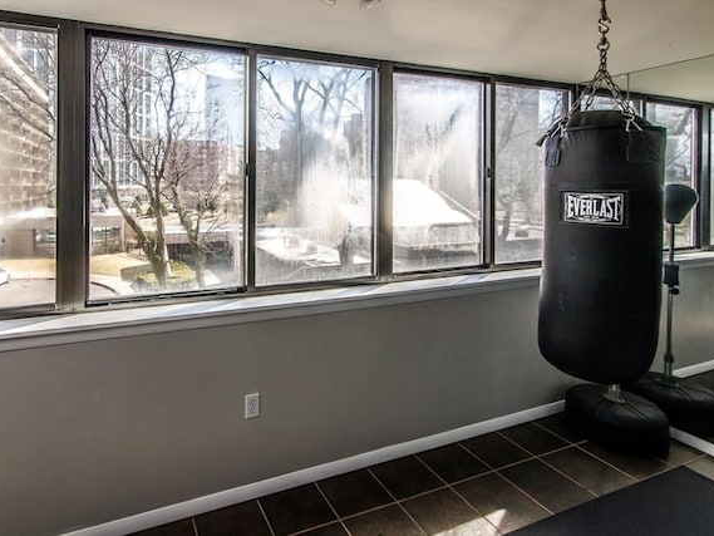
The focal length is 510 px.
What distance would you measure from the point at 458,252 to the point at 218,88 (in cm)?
175

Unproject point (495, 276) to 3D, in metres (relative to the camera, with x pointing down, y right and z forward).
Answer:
(0.06, 0.87, 3.19)

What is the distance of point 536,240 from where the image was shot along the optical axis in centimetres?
360

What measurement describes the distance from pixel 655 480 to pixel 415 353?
4.45 feet

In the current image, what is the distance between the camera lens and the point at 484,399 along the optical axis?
3.08 metres

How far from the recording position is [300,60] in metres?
2.69

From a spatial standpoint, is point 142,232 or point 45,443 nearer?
point 45,443

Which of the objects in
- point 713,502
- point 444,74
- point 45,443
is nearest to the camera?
point 45,443

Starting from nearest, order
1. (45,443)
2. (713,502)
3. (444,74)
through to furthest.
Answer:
(45,443)
(713,502)
(444,74)

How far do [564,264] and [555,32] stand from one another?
118 centimetres

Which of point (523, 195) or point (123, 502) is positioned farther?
point (523, 195)

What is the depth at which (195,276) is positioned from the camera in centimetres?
252

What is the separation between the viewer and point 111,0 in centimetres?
196

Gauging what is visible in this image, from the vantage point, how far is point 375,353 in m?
2.72

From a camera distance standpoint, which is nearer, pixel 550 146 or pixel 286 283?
pixel 550 146

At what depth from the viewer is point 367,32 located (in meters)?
2.39

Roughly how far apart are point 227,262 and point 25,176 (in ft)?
3.08

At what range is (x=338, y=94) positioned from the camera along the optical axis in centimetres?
281

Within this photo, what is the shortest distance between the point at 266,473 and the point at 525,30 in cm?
246

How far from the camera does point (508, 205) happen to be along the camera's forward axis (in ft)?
11.3

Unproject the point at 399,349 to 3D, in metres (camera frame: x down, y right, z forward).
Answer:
(0.45, 0.23, 2.79)

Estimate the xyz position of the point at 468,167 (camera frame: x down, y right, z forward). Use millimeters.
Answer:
(-651, 724, 3290)

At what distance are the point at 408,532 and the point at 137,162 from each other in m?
2.05
